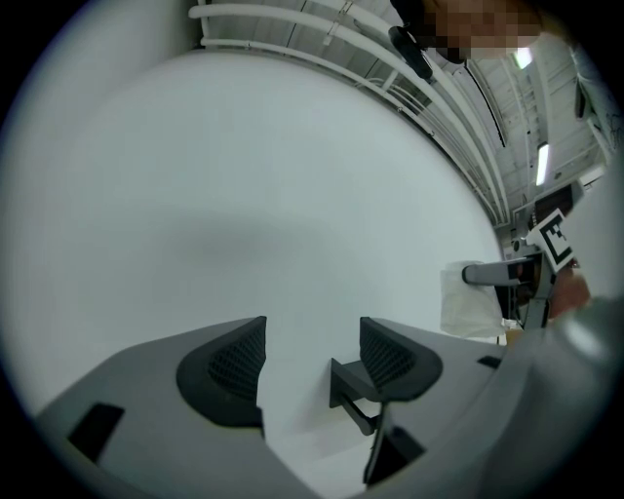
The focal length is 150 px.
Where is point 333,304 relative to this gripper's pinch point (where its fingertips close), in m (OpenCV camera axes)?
(0.024, 0.029, 0.096)

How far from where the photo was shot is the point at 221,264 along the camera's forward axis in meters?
0.166

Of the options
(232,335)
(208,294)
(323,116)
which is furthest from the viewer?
(323,116)

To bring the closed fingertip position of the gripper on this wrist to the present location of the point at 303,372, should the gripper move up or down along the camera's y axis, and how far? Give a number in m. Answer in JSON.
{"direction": "down", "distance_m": 0.113}

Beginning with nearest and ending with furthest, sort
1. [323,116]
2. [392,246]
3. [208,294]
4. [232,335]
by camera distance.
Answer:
1. [232,335]
2. [208,294]
3. [392,246]
4. [323,116]

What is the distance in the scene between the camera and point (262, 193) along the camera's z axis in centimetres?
21.3

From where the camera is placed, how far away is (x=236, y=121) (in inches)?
9.29

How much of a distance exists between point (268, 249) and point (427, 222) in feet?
1.581

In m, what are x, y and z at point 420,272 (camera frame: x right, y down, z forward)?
(0.266, 0.059, 0.311)

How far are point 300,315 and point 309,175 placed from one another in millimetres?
237

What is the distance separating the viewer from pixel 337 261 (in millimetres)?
229

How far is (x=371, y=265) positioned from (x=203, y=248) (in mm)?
264

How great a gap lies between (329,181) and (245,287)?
0.780ft

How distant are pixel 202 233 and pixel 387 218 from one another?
351 mm

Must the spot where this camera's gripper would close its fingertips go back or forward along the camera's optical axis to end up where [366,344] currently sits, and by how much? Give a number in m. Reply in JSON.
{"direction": "back", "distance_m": 0.031}

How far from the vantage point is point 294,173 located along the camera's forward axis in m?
0.247

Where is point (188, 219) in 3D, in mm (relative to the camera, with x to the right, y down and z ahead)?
(-165, -38, 162)

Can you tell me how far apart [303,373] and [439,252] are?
49.3cm

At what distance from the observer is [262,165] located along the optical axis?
22.8 cm

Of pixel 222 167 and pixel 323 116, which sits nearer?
pixel 222 167

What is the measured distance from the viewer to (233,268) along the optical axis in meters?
0.170

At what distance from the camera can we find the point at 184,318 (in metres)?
0.131

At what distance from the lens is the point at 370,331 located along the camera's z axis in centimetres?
7.5

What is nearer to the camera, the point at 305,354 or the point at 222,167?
the point at 305,354

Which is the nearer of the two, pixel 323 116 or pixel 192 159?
pixel 192 159

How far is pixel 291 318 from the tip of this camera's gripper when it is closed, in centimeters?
8.6

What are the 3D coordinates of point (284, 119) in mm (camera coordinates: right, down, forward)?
(-68, -315, 288)
